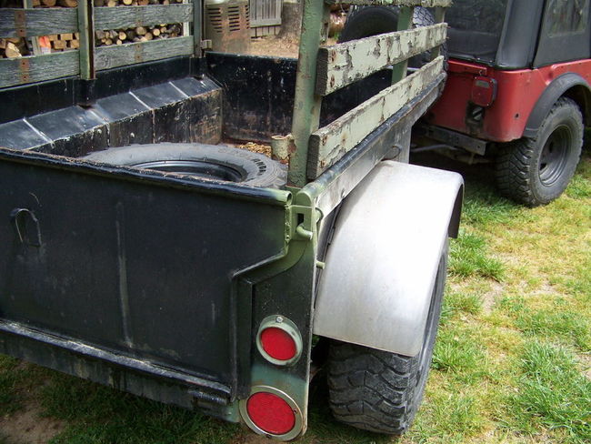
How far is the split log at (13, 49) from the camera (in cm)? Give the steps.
Endpoints: (4, 54), (22, 54)
Physical size ≈ 11.8 cm
Apparent size = 22 - 4 = 18 px
Focal length ≈ 630 px
Distance from the camera = focal length × physical size / apparent size = 630 × 11.8 / 18 = 413.0 cm
